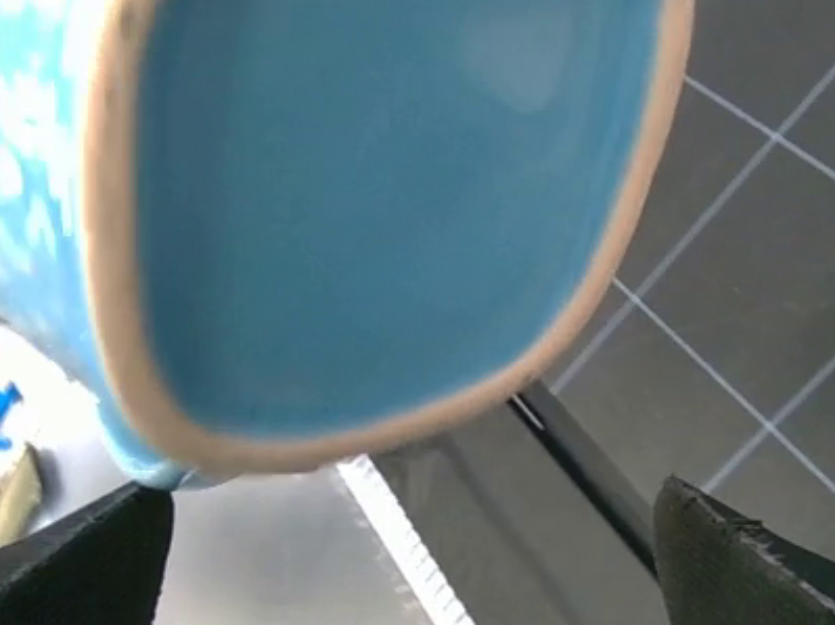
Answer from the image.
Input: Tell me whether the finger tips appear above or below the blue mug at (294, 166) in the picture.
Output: below
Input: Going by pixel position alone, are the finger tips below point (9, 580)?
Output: no
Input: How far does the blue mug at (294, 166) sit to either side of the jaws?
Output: 0.6 cm left
